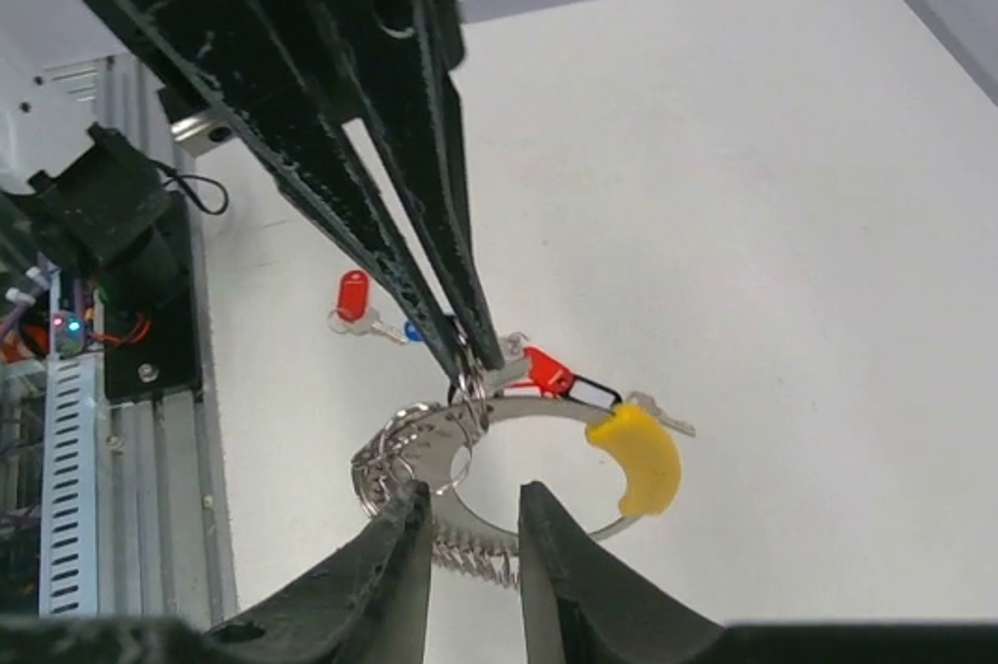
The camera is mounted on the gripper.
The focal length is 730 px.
Which one's closer to the fingers, the yellow tag at [631, 433] or the red tag at [353, 288]?
the yellow tag
